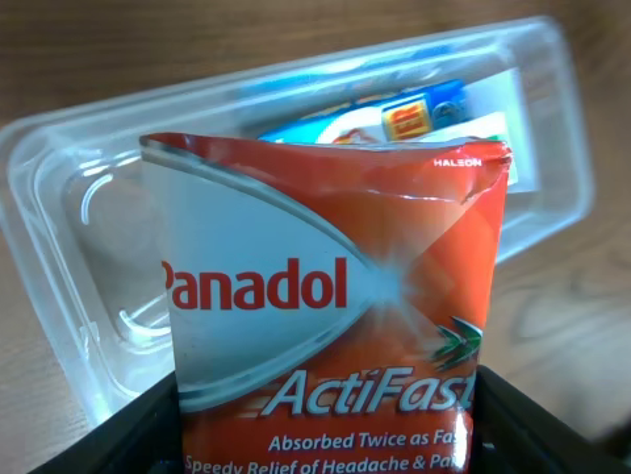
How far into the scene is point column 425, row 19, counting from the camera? It's 347 mm away.
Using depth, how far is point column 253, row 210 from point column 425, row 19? About 339 mm apart.
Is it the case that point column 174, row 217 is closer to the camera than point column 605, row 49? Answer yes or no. Yes.
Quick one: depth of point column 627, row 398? Looks like 483 mm.
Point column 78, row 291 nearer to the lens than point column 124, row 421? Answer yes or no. No.
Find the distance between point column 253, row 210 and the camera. Maybe 74 mm.
